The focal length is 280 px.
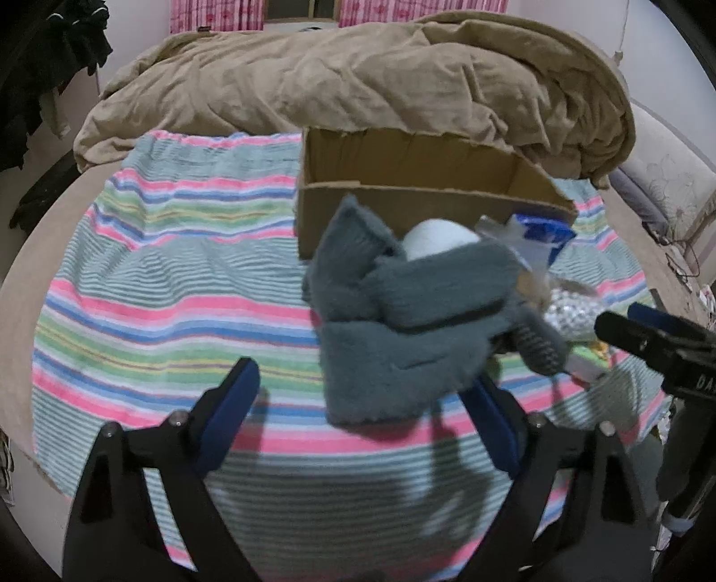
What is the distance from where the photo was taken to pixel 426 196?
168 millimetres

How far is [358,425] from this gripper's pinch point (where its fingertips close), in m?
0.04

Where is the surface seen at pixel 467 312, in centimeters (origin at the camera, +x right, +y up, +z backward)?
(4.8, -1.0, -11.1)

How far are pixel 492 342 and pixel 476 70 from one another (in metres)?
0.45

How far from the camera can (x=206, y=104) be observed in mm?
315

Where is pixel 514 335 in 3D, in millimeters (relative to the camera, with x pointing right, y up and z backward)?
(76, -22, -114)

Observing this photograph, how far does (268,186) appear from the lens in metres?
0.27

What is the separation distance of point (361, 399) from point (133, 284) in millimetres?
208

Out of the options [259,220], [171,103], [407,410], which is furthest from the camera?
[171,103]

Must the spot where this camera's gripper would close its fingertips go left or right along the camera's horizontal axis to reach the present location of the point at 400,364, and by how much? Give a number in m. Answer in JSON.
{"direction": "right", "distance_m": 0.019}

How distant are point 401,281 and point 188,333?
0.447 ft

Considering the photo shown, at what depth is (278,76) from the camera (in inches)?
12.99

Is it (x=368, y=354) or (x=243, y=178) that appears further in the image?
(x=243, y=178)

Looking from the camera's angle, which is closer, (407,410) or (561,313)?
(407,410)

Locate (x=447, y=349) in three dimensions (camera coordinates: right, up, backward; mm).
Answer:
(38, -25, -109)

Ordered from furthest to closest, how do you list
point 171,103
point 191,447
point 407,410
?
point 171,103, point 407,410, point 191,447

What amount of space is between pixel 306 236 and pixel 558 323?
0.19 metres

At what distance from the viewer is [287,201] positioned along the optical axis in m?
0.27

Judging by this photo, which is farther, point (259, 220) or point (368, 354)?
point (259, 220)

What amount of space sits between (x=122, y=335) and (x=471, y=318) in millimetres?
240

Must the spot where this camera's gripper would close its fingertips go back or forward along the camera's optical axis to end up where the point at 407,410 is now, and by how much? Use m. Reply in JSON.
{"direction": "back", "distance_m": 0.033}

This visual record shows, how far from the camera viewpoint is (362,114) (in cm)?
34.0

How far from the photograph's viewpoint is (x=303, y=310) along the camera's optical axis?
0.573ft

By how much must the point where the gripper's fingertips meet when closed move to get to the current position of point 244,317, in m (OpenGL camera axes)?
(-0.069, 0.017, -0.030)

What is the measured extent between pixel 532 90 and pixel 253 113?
1.516 feet

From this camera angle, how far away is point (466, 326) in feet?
0.37

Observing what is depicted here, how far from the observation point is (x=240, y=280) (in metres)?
0.18
